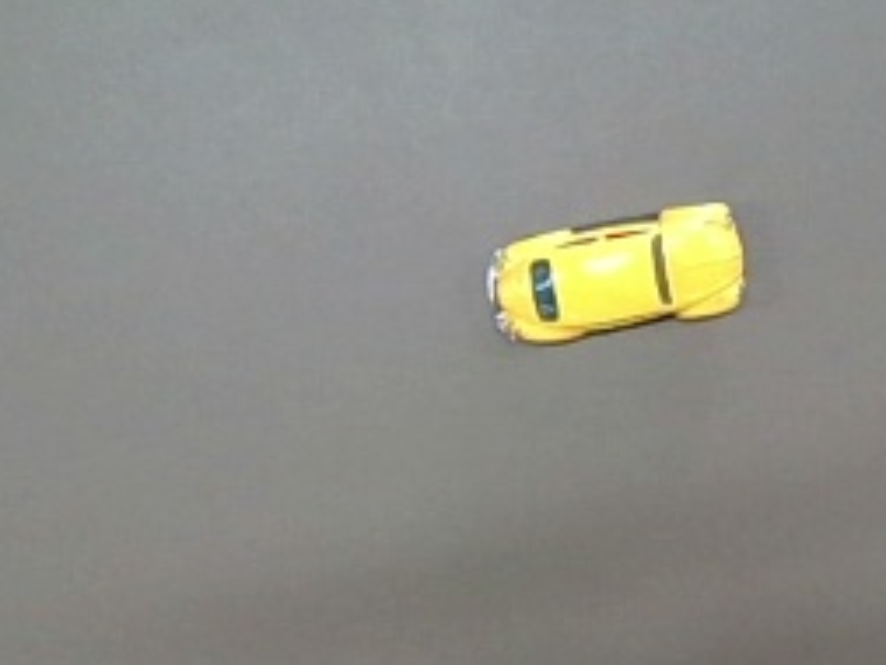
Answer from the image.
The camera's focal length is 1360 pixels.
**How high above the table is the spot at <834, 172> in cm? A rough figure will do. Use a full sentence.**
The spot at <834, 172> is 0 cm above the table.

